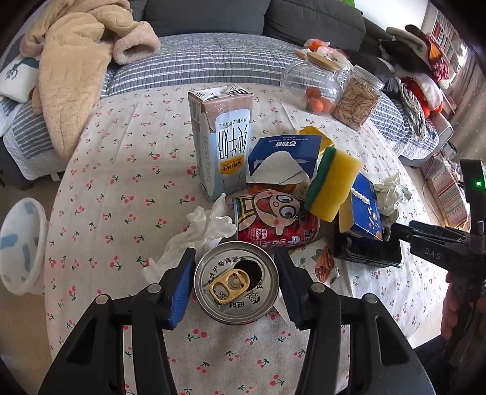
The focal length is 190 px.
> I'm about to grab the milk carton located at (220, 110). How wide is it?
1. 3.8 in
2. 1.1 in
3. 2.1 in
3
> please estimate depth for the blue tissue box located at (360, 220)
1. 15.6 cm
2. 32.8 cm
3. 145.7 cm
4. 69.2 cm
1
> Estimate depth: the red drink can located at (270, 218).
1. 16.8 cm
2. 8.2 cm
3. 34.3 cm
1
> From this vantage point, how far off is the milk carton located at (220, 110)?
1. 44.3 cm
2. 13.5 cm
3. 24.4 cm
2
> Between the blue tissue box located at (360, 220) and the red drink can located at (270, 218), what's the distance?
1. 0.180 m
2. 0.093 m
2
